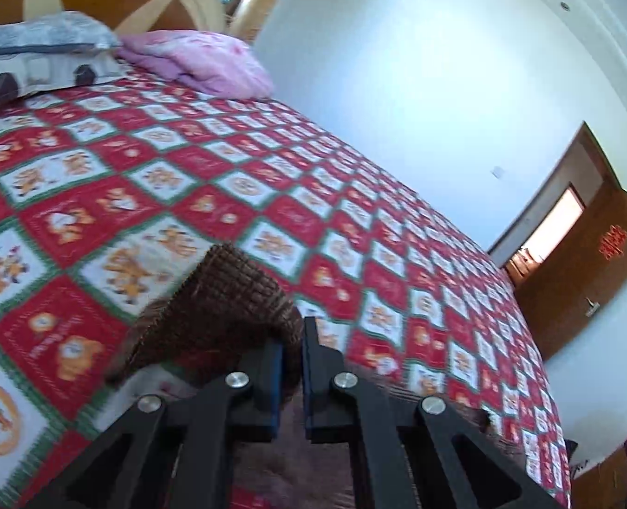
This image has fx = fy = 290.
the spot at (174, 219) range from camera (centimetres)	30.6
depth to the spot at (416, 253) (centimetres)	65.9
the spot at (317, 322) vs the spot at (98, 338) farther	spot at (317, 322)
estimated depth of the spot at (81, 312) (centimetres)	16.2
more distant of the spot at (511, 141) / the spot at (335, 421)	spot at (511, 141)
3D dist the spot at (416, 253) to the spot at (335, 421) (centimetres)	64.3
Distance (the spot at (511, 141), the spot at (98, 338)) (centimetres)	252.2
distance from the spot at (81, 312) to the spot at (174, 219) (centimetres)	17.0
